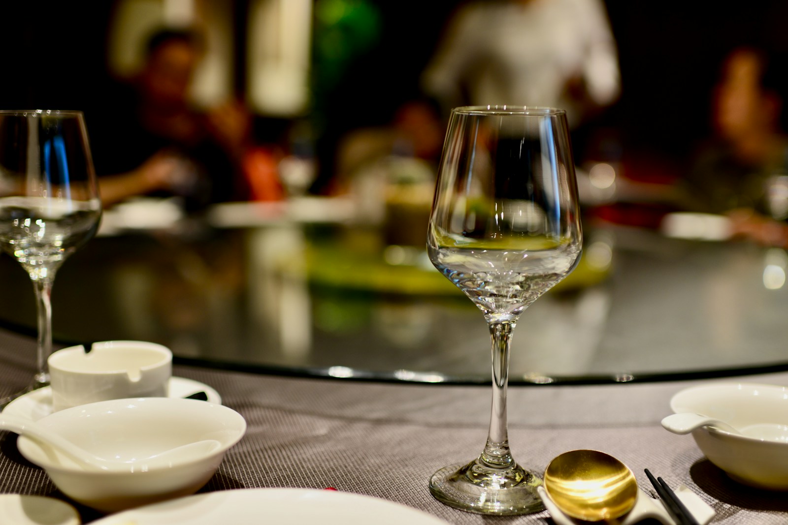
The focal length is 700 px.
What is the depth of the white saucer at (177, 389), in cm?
71.0
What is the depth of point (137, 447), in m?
0.542
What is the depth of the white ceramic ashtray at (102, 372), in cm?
66.2
